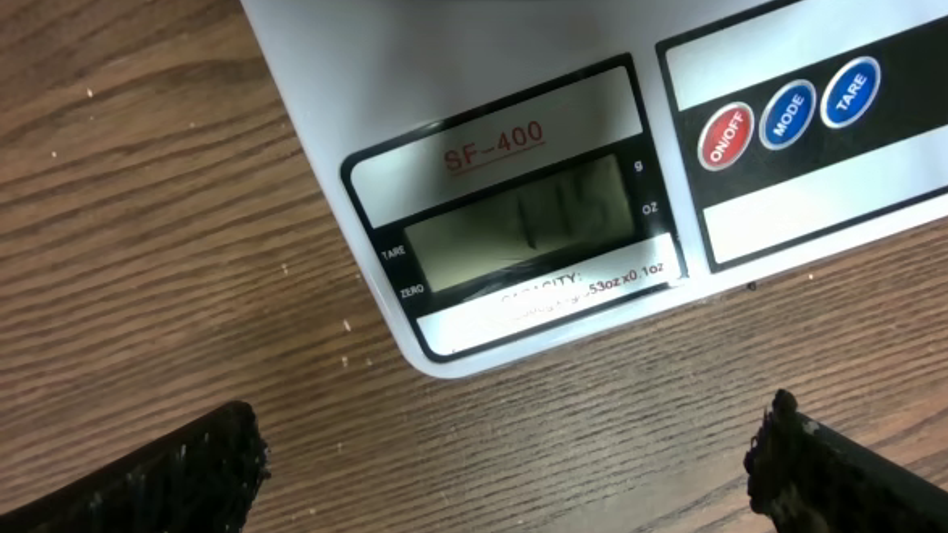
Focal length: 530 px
Looking through the wrist camera, the vertical separation between the gripper's forward line and the scale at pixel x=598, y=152 is 4 cm up.
The approach-axis offset between the TCP and the scale is 4 cm.
Aligning the TCP with the scale requires a shift to the right.
